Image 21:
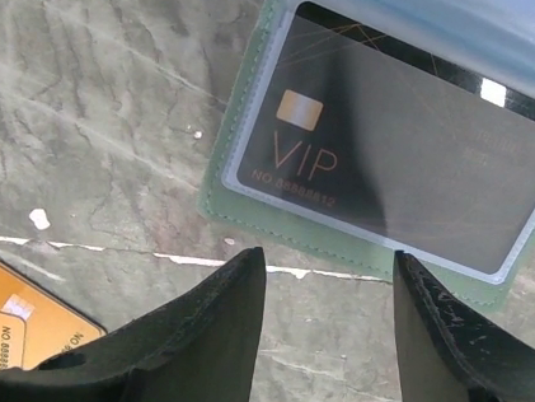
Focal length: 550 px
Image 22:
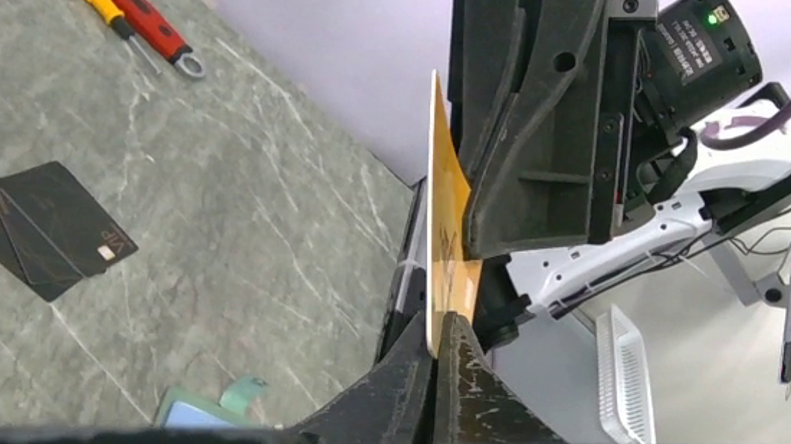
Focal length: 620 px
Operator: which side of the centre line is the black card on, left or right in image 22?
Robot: Left.
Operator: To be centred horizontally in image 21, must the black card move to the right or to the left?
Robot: Left.
